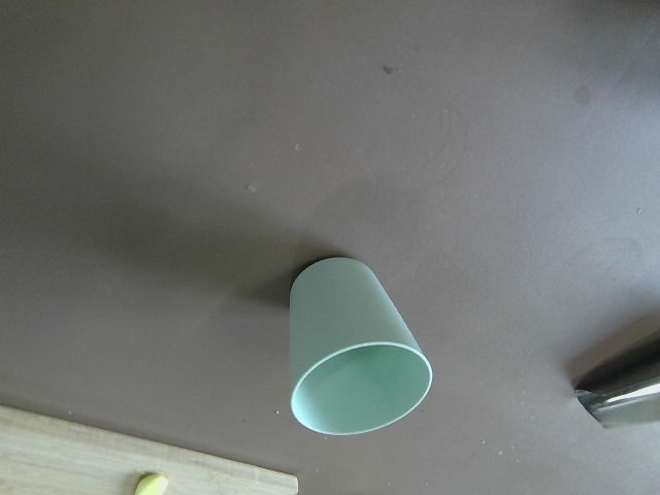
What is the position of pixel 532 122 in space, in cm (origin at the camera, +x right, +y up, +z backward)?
(11.1, 6.8, -26.3)

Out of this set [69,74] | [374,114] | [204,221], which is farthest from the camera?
[204,221]

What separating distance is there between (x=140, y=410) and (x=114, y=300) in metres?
0.115

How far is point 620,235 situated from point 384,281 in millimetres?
169

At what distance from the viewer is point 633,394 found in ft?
1.406

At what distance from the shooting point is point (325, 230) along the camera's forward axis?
28.4 centimetres

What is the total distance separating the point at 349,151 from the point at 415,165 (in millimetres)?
40

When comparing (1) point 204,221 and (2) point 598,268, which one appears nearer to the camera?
(1) point 204,221

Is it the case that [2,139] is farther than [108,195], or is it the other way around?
[108,195]

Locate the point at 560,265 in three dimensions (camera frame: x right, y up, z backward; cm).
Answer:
(16.3, -1.4, -33.9)

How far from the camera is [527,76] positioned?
9.68 inches

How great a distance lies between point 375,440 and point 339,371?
18.2cm

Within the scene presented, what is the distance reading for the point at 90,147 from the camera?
22.9 centimetres

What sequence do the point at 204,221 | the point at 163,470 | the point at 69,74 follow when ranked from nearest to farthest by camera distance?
the point at 69,74
the point at 204,221
the point at 163,470

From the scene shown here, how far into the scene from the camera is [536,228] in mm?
313

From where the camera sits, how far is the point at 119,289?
284mm

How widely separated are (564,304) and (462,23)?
23.9 cm

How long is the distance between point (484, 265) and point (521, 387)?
0.169 m

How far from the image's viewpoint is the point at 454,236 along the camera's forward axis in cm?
30.5

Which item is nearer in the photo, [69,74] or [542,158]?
[69,74]

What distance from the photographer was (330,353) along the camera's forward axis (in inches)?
8.90

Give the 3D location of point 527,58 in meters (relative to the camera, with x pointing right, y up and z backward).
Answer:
(0.099, 0.094, -0.240)

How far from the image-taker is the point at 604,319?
1.274 feet
